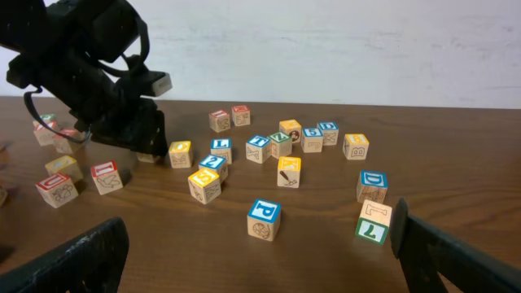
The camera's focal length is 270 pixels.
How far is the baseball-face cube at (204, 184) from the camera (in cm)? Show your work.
Real size ≈ 4.1 cm
Opposite edges: (196, 171), (213, 198)
Apparent size = √((213 - 196)² + (198 - 171)²) = 32 px
Depth = focal length · real size / apparent size = 270 · 4.1 / 32 = 34.6 cm
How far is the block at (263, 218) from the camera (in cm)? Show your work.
Real size ≈ 4.2 cm
Opposite edges: (259, 238), (268, 201)
Apparent size = √((268 - 259)² + (238 - 201)²) = 38 px
Depth = focal length · real size / apparent size = 270 · 4.2 / 38 = 29.8 cm
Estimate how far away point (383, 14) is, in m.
0.506
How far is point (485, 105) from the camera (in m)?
0.586
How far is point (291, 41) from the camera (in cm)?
54.7
